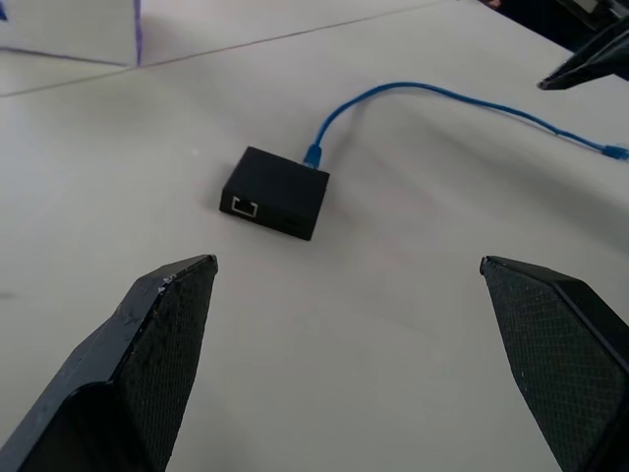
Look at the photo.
(1) What's the additional depth of the spot at pixel (602, 140) compared with the spot at pixel (413, 221)? Answer in mm. No need to be exact.
Solution: 166 mm
(2) What's the additional depth of the spot at pixel (268, 214) compared with the spot at pixel (583, 367)? Answer in mm. No need to be exact.
Solution: 138 mm
(3) What's the additional depth of the spot at pixel (144, 88) compared with the spot at pixel (604, 315)? Answer in mm. No need to be exact.
Solution: 182 mm
(4) Estimate the camera's range to the spot at pixel (180, 415). Answer in mm. No need to be exact.
Solution: 74 mm
